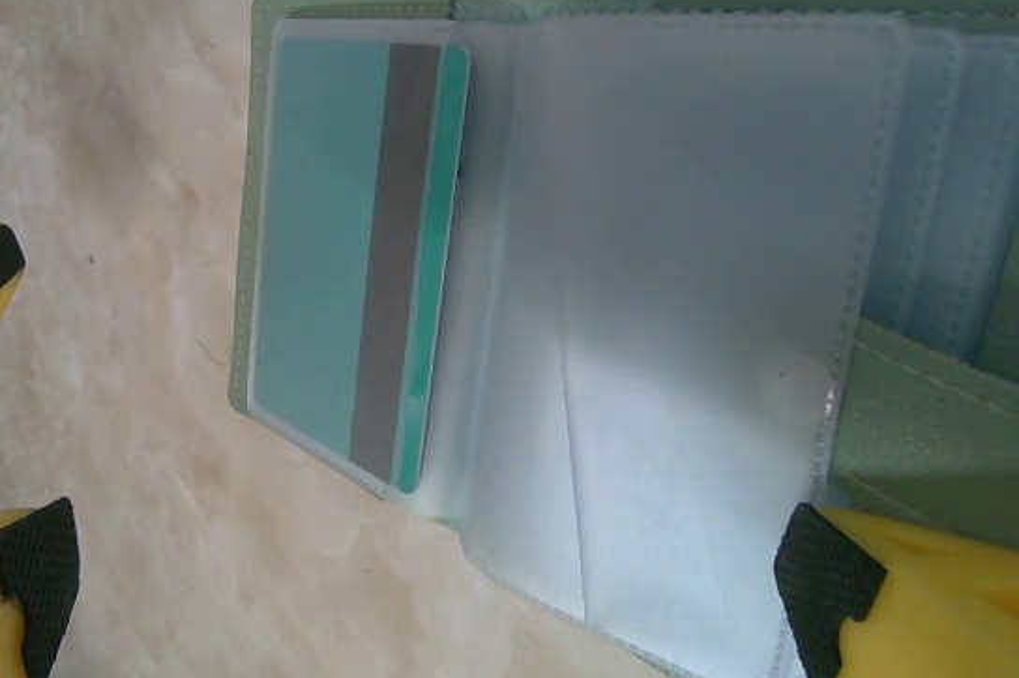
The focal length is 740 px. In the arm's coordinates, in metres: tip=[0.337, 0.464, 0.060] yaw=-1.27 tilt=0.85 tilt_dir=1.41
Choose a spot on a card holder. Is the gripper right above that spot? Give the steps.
Card holder: pixel (926, 411)
Going straight down, the gripper lands at: (577, 472)
Error right in the image: about 0.046 m
Error up in the image: about 0.019 m
Image right, in the arm's axes = (cos(yaw), sin(yaw)) = (cos(-1.27), sin(-1.27)) = (0.296, -0.955)
Image up, in the arm's axes = (-sin(yaw), cos(yaw)) = (0.955, 0.296)
Move = error right * image right + error up * image up = 0.046 * (0.296, -0.955) + 0.019 * (0.955, 0.296) = (0.032, -0.038) m
Goal = tip + move = (0.337, 0.464) + (0.032, -0.038) = (0.369, 0.426) m
Distance to move = sqrt(0.032^2 + (-0.038)^2) = 0.050 m
Lined up (within 0.02 m)? 0.050 >= 0.02, so no
